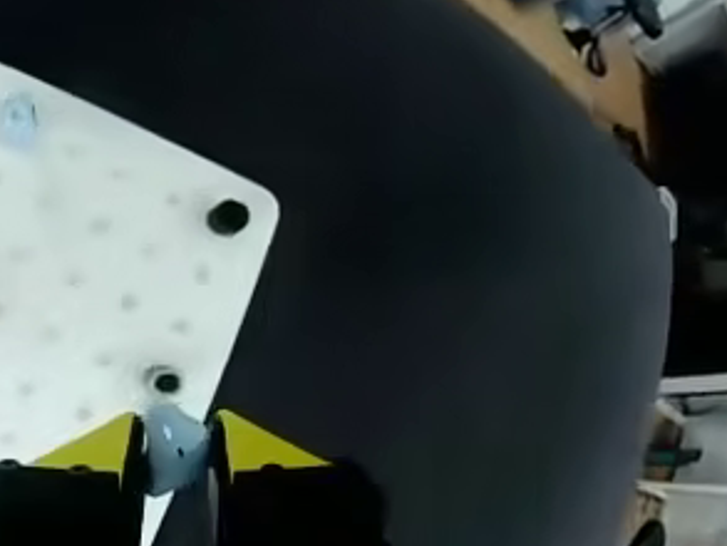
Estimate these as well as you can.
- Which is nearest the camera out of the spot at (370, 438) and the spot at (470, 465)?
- the spot at (370, 438)
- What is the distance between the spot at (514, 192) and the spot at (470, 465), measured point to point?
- 5.9 in
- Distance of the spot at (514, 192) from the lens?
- 11.7 in
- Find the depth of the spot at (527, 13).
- 68.9 in
